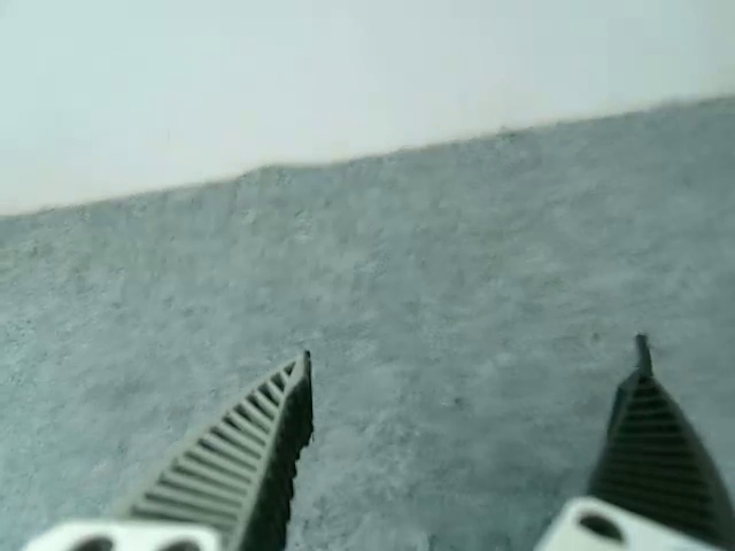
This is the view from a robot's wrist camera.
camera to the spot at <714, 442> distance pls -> 21.9 centimetres.
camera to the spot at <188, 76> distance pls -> 36.7 centimetres.
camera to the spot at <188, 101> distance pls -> 38.0 centimetres.
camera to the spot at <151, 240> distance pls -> 38.4 centimetres.
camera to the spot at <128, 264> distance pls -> 36.8 centimetres.
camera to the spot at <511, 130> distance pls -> 39.9 centimetres.
